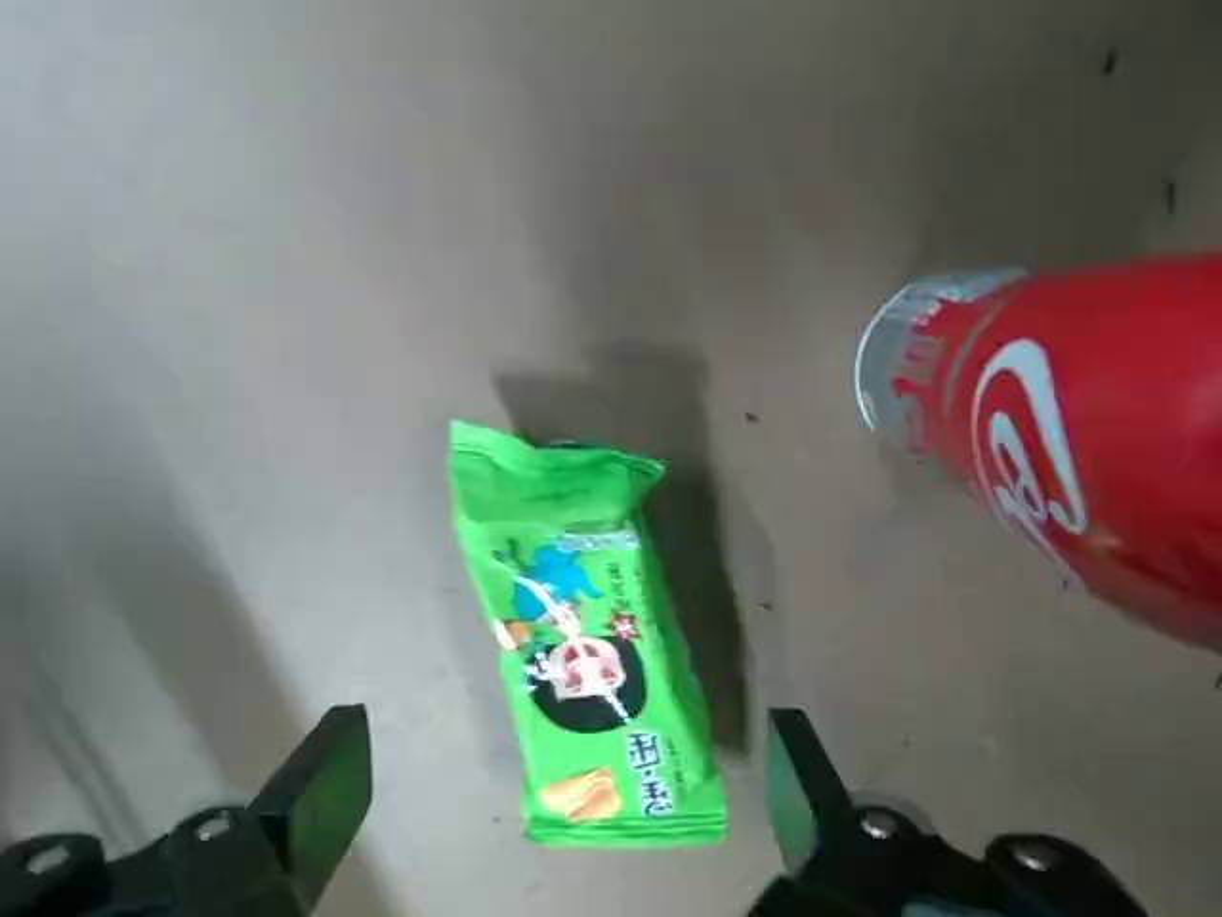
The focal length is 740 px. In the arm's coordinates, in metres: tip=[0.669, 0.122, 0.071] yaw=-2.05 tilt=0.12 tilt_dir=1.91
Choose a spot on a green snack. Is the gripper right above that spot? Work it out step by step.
Green snack: pixel (608, 707)
Going straight down, the gripper lands at: (591, 649)
Offset right in the picture ≈ 0.004 m
Offset up in the picture ≈ -0.017 m
Picture right, in the arm's axes = (cos(yaw), sin(yaw)) = (cos(-2.05), sin(-2.05)) = (-0.461, -0.887)
Picture up, in the arm's axes = (-sin(yaw), cos(yaw)) = (0.887, -0.461)
Move = offset right * picture right + offset up * picture up = 0.004 * (-0.461, -0.887) + (-0.017) * (0.887, -0.461) = (-0.017, 0.004) m
Target = tip + move = (0.669, 0.122) + (-0.017, 0.004) = (0.652, 0.126) m
Distance to move = sqrt((-0.017)^2 + 0.004^2) = 0.017 m
Lined up (within 0.02 m)? 0.017 < 0.02, so yes
